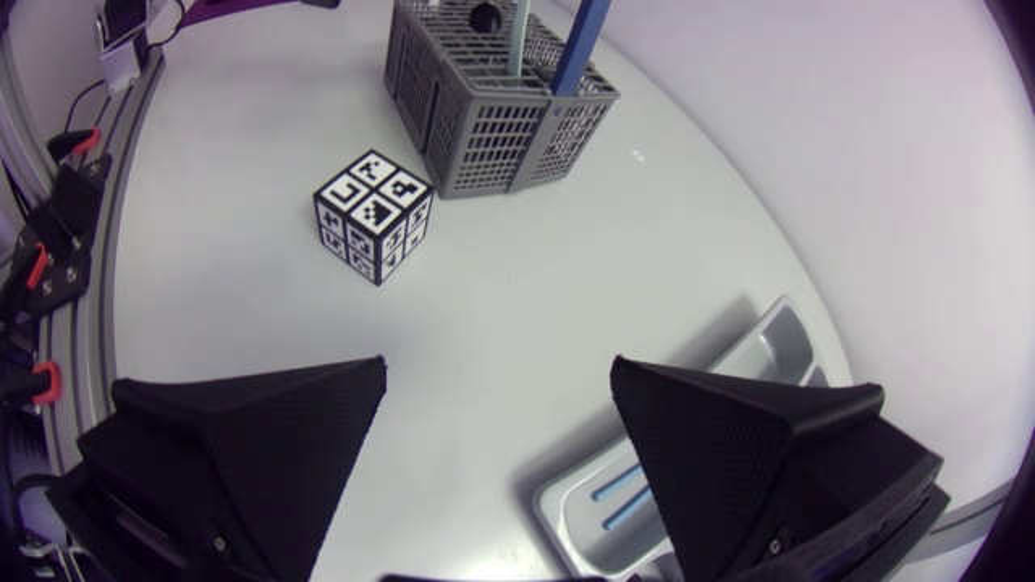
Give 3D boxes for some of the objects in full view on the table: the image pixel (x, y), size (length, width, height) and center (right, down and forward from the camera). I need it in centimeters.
- black and white cube: [374, 212]; [6.7, 6.2, 6.0]; [-10.2, -4.6, 24.5] cm

